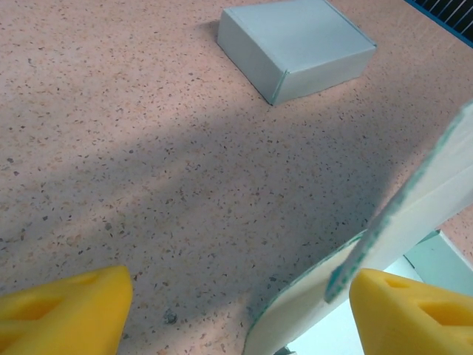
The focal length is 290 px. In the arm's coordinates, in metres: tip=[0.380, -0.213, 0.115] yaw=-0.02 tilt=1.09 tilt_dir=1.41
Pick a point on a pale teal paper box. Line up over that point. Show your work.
Pale teal paper box: at (296, 48)
Where the gripper would land: (197, 323)
Error right in the picture ≈ 0.070 m
Error up in the picture ≈ 0.242 m
Picture right, in the arm's axes = (cos(yaw), sin(yaw)) = (cos(-0.02), sin(-0.02)) = (1.000, -0.020)
Picture up, in the arm's axes = (-sin(yaw), cos(yaw)) = (0.020, 1.000)
Move = error right × picture right + error up × picture up = 0.070 × (1.000, -0.020) + 0.242 × (0.020, 1.000) = (0.075, 0.241) m
Goal = tip + move = (0.380, -0.213) + (0.075, 0.241) = (0.455, 0.028) m
Distance to move = √(0.075² + 0.241²) = 0.252 m
Lined up already (within 0.02 m)? 0.252 ≥ 0.02, so no
